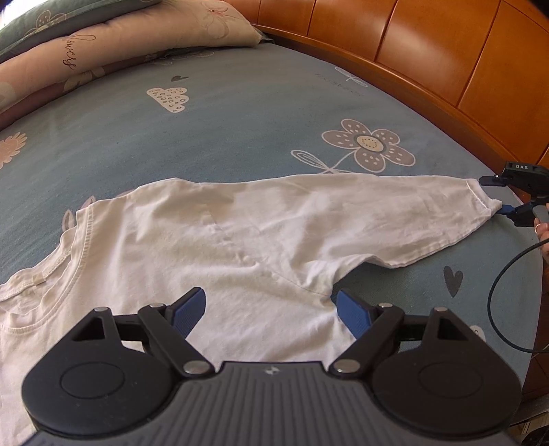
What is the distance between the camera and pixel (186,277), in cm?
20.8 centimetres
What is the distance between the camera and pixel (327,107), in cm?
44.4 centimetres
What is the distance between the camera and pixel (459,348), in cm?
5.7 centimetres
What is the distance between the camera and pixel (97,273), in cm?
19.3 centimetres
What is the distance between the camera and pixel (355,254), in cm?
22.5 centimetres
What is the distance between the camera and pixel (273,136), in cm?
35.4 centimetres
